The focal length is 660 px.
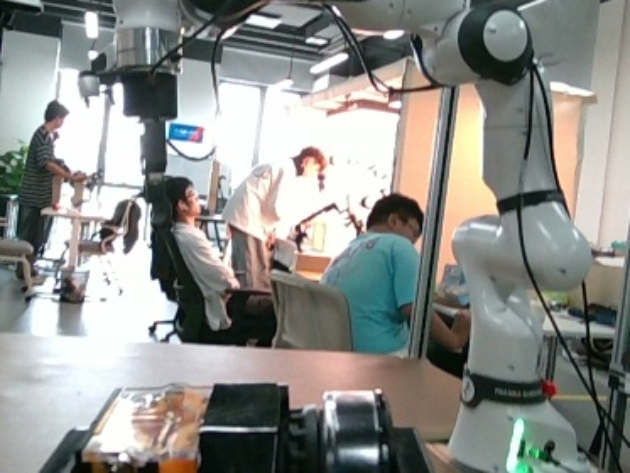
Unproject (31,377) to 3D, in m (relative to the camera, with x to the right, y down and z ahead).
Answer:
(-0.537, 0.266, 1.222)

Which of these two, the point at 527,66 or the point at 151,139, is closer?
the point at 151,139

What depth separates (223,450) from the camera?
0.467 ft

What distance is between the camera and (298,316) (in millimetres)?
2387

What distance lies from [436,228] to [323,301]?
23.62 inches

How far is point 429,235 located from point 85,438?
1.680 metres

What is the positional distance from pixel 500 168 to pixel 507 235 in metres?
0.104

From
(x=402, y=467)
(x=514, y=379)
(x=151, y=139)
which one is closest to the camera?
(x=402, y=467)

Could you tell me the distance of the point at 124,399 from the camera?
0.529ft

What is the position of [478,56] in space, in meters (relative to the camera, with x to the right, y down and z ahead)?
(0.233, -0.258, 0.934)

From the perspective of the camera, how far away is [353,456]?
14.2cm

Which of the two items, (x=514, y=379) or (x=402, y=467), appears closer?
(x=402, y=467)

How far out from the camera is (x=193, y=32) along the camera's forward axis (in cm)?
83.5

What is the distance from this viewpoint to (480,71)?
0.951 meters

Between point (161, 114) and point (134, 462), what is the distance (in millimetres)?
714

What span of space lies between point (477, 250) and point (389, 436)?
36.94 inches

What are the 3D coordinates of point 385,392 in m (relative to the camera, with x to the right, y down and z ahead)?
(0.151, 0.336, 1.438)

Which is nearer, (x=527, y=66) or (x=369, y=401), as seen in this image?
(x=369, y=401)

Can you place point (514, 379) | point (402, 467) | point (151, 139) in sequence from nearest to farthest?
point (402, 467), point (151, 139), point (514, 379)

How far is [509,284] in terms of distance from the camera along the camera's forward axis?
103.9 cm

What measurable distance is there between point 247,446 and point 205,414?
0.048 ft

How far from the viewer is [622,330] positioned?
1.730 m

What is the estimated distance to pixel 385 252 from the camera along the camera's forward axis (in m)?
2.440
